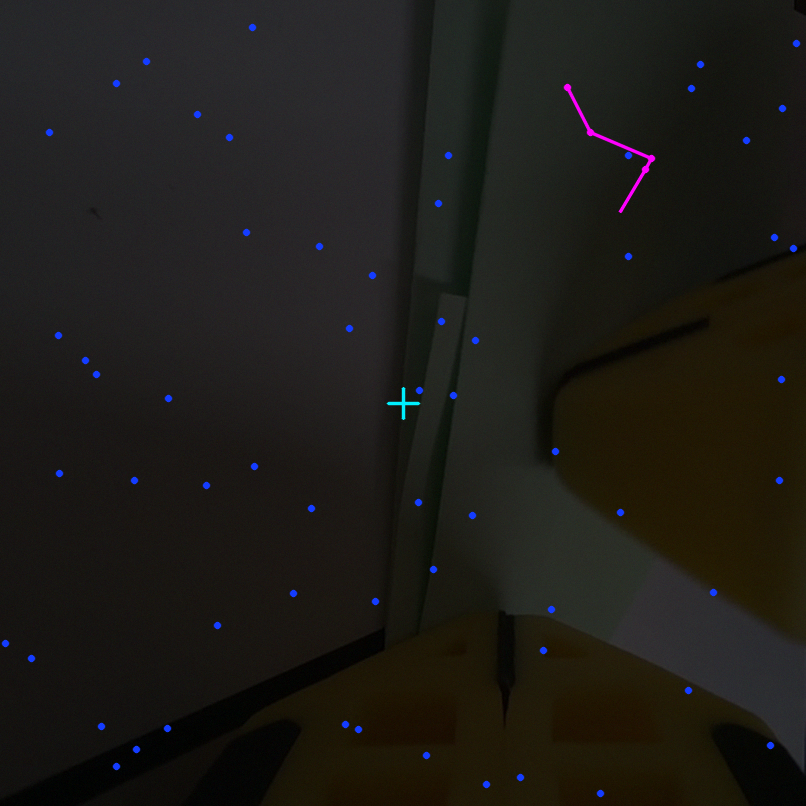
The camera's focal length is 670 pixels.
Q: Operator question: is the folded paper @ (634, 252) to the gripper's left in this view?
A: no
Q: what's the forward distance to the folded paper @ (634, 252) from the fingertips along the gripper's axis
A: approximately 42 millimetres
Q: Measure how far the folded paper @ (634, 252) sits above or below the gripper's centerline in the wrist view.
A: 46 millimetres up
